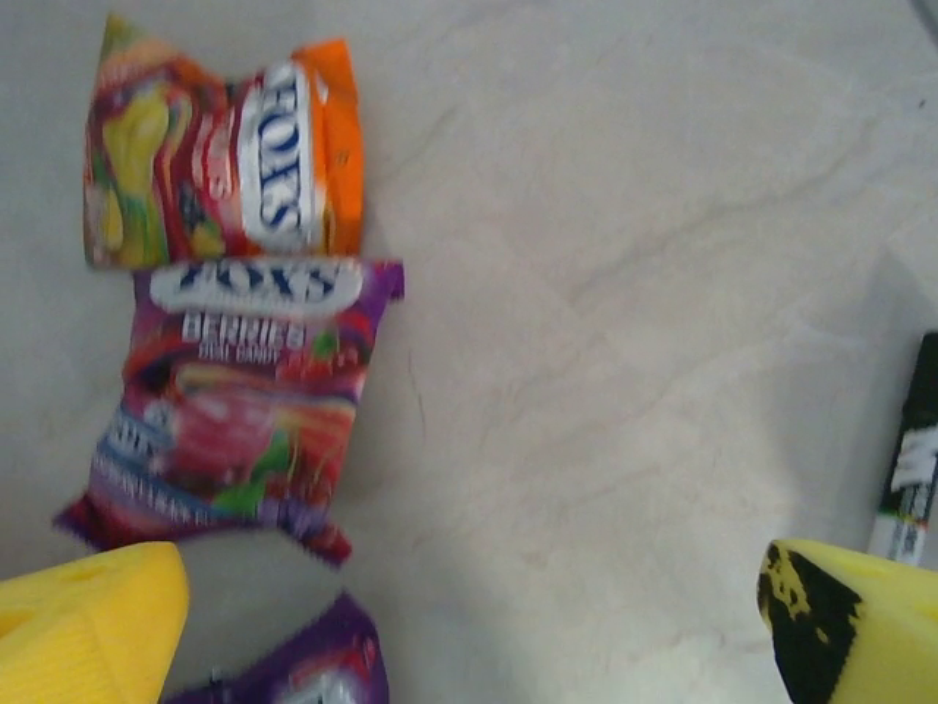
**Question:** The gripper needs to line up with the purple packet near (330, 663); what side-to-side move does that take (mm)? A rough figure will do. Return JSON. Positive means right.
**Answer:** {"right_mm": -54}

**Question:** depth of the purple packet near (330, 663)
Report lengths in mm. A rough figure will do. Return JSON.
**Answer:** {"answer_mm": 227}

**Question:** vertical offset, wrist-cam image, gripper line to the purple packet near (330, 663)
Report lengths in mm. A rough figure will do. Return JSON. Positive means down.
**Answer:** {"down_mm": 138}

